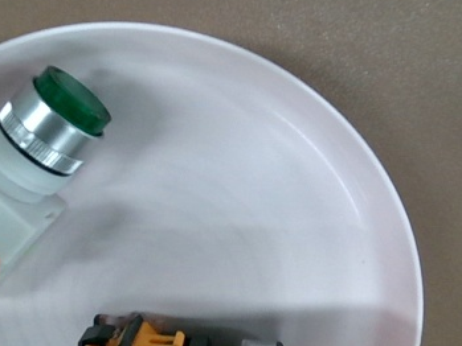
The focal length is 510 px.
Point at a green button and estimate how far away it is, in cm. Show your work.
Position in the image: (58, 89)
Edges: (40, 75), (105, 126)
Size in pixels = sqrt((105 - 40)**2 + (126 - 75)**2) = 83 px
True size ~ 2.2 cm
Depth = focal length * true size / size in pixels = 510 * 2.2 / 83 = 13.5 cm
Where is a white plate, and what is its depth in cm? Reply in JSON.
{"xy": [233, 205], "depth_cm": 16.6}
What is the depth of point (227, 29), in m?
0.157
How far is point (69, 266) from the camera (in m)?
0.174
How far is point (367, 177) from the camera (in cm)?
15.4
